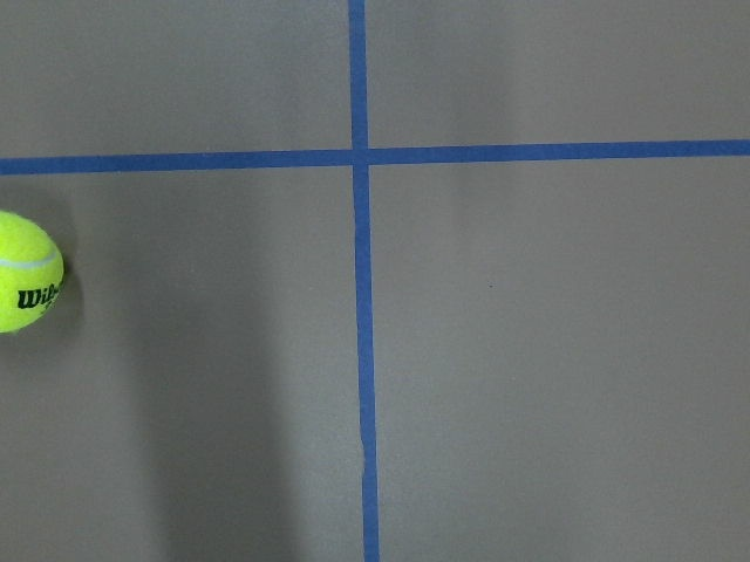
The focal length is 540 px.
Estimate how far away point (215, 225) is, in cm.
33.7
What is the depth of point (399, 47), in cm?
33.2
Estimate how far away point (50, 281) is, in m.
0.298
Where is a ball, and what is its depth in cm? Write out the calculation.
Position in the image: (32, 269)
Opposite edges: (32, 221), (32, 322)
Apparent size = 322 - 221 = 101 px
True size: about 5.6 cm
Depth = focal length * true size / apparent size = 540 * 5.6 / 101 = 29.9 cm
